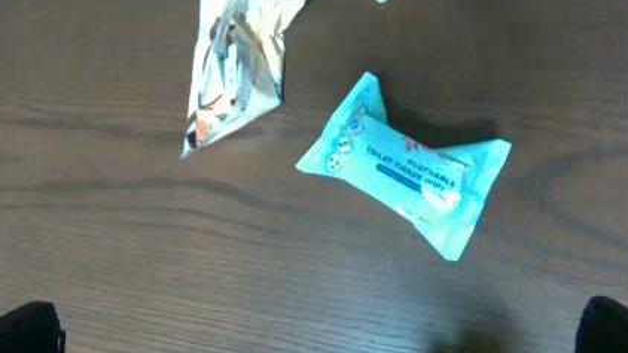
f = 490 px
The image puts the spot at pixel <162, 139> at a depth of 16.5in.
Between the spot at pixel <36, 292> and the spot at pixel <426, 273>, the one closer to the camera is the spot at pixel <426, 273>.
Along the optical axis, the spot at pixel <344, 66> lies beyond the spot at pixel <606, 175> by 2.3in.
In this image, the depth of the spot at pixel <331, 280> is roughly 14.3in.
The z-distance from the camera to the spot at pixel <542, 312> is 12.8in.
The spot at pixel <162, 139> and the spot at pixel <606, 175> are 13.4in apart.
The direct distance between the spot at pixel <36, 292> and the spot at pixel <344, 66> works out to 13.5in.
